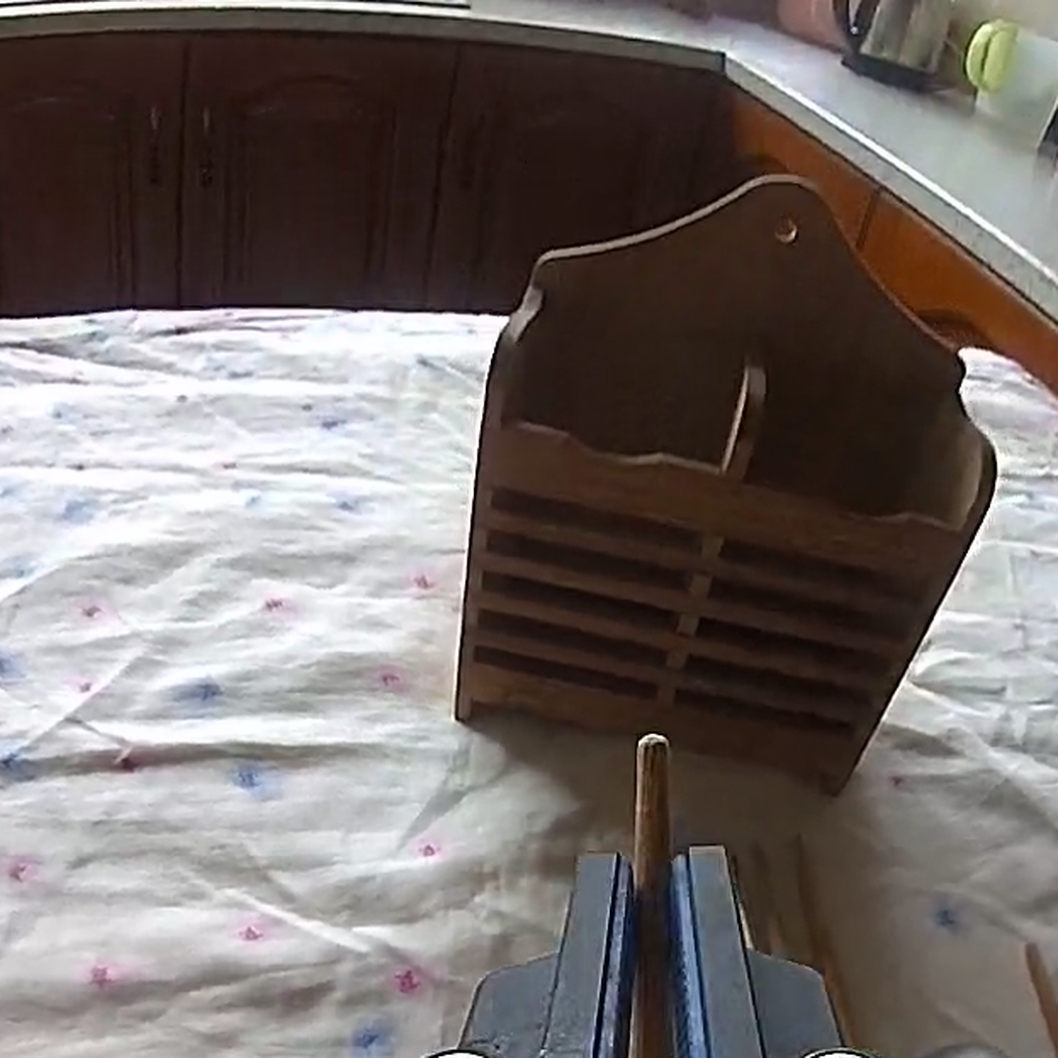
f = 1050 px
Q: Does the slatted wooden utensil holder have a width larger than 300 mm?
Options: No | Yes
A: No
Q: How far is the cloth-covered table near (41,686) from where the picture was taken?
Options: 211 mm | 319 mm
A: 319 mm
